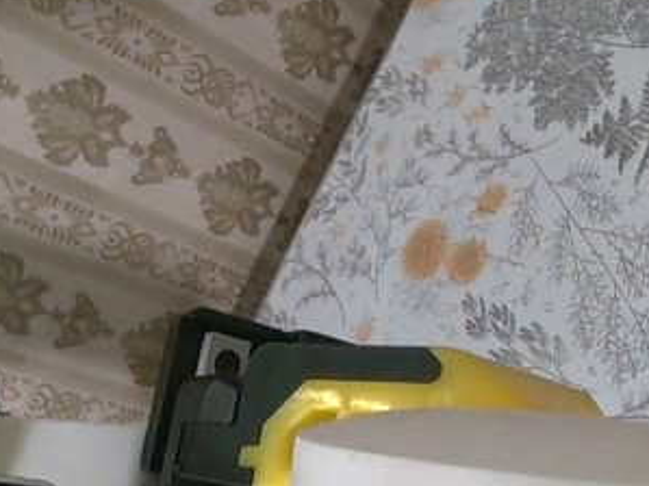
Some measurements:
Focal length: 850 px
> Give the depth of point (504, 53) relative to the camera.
0.539 metres.
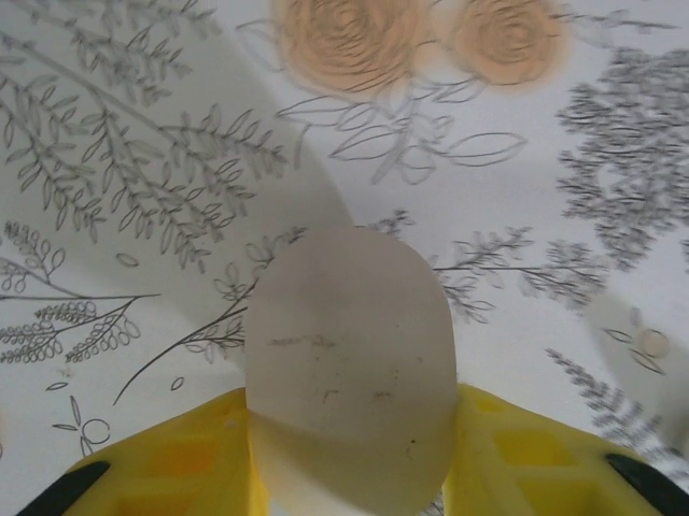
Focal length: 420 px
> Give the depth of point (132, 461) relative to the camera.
0.062 metres.
